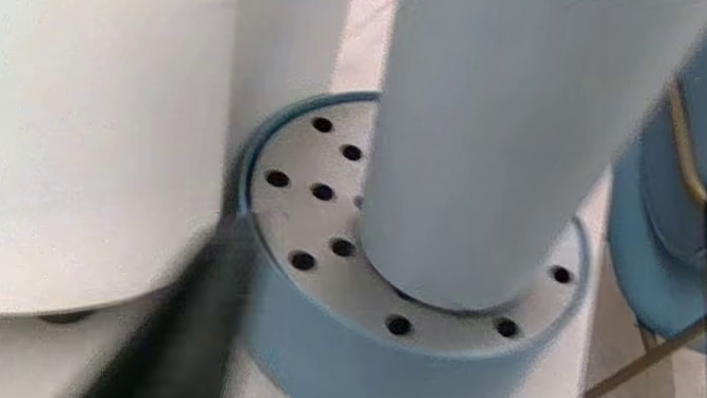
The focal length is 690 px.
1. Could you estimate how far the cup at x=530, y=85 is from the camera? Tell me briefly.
Measured from the camera, the cup at x=530, y=85 is 0.154m away.
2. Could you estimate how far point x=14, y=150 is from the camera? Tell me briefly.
Measured from the camera, point x=14, y=150 is 0.184m away.
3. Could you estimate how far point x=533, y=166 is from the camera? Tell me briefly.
Measured from the camera, point x=533, y=166 is 0.169m away.
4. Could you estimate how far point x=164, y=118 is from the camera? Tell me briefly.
Measured from the camera, point x=164, y=118 is 0.191m away.
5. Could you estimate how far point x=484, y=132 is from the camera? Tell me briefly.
Measured from the camera, point x=484, y=132 is 0.166m away.
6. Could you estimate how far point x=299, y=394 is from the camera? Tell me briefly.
Measured from the camera, point x=299, y=394 is 0.233m away.
